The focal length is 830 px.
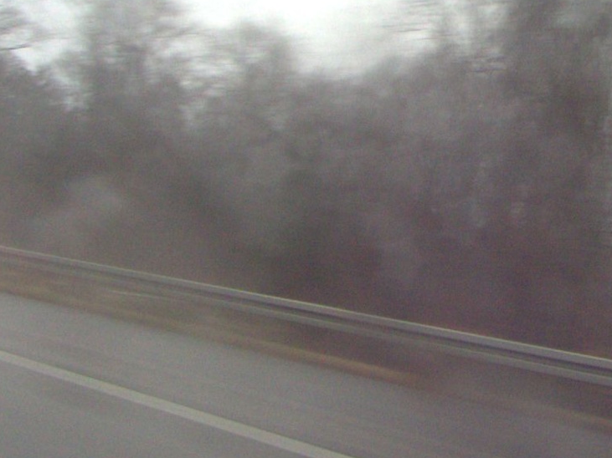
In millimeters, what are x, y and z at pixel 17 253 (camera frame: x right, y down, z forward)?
(-5522, 486, 17619)

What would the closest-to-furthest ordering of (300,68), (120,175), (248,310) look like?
(248,310)
(300,68)
(120,175)

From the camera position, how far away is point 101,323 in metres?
13.6

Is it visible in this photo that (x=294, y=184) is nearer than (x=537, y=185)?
No

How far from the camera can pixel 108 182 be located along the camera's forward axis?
5211 centimetres

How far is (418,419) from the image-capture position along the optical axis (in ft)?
27.3

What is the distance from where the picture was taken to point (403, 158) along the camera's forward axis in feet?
88.3

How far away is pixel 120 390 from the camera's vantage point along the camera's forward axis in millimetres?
8114

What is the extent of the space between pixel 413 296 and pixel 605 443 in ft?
62.5

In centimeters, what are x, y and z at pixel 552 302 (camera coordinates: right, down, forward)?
(748, 216, 2428)

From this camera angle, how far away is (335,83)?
1014 inches

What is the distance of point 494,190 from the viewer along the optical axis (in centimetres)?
2507

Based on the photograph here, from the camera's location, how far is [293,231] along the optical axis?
29412mm

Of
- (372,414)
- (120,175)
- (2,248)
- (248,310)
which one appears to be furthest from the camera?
(120,175)

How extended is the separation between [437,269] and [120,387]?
65.2 feet

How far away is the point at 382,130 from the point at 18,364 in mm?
19039

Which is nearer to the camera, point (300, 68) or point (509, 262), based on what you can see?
point (300, 68)

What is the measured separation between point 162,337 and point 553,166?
53.8ft

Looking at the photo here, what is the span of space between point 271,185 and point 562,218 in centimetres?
1001

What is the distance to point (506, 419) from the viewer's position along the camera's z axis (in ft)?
29.1

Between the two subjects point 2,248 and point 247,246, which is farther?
point 247,246

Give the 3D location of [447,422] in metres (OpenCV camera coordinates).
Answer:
(1.47, 1.94, 8.41)

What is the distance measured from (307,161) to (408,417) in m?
21.4
